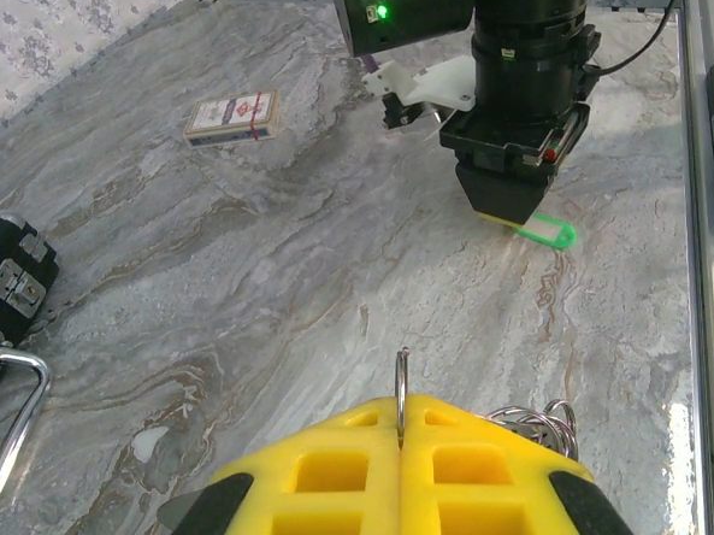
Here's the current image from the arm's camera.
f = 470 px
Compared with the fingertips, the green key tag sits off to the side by 10.4 centimetres to the right.
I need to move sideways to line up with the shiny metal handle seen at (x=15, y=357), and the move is 24.6 centimetres to the left.
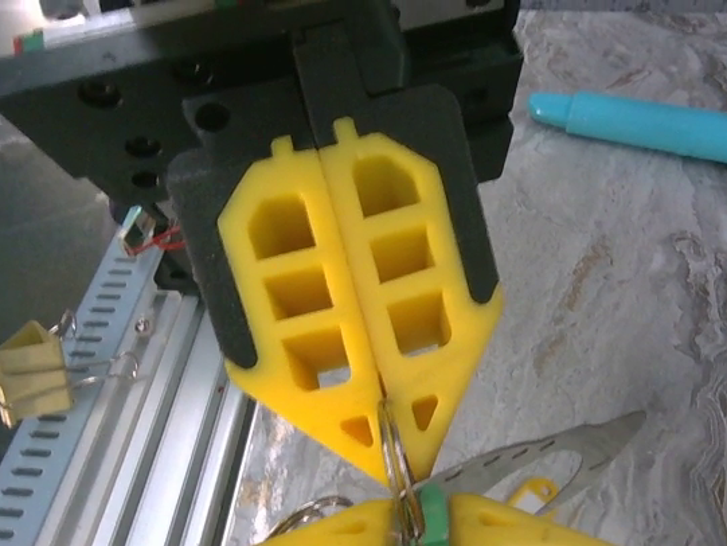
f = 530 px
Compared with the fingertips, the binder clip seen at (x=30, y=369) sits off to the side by 20.9 centimetres to the left.
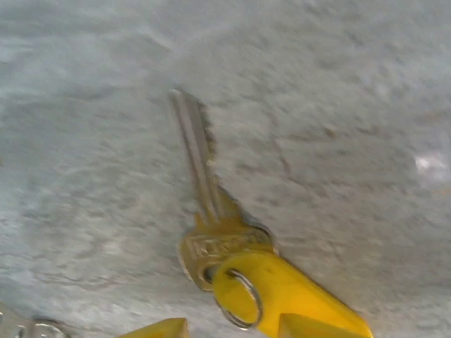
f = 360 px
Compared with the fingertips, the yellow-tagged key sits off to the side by 0.6 centimetres to the right.
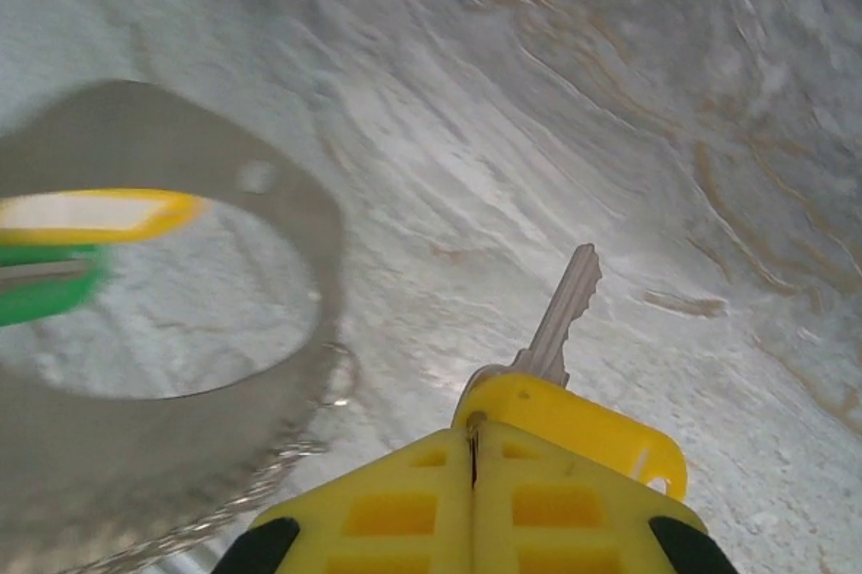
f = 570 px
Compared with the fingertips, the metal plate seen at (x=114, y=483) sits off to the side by 15.1 centimetres to the left.
